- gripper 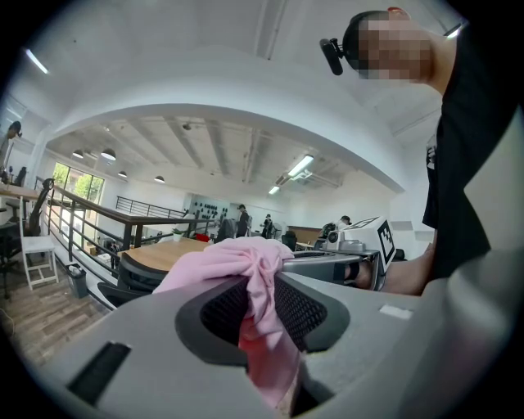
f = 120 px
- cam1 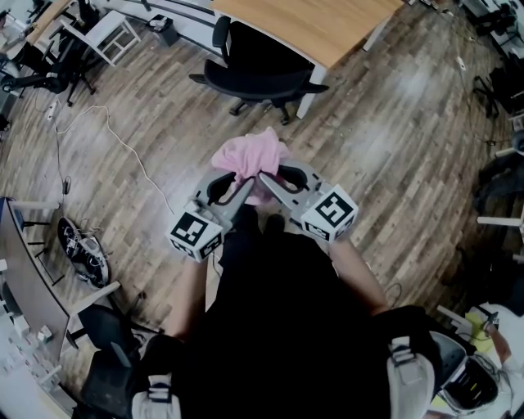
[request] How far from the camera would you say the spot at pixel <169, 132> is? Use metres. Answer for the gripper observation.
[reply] Somewhere near 3.51 m.
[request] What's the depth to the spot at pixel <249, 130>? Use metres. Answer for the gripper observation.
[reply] It's about 2.68 m away.
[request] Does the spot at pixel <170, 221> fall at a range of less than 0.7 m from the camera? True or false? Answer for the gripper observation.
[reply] false
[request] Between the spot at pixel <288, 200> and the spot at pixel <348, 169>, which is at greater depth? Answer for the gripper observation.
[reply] The spot at pixel <288, 200> is more distant.
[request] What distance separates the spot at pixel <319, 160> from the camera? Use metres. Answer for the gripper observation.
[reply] Roughly 2.79 m.
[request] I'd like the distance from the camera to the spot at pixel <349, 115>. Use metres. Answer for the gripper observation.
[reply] Its depth is about 1.25 m.
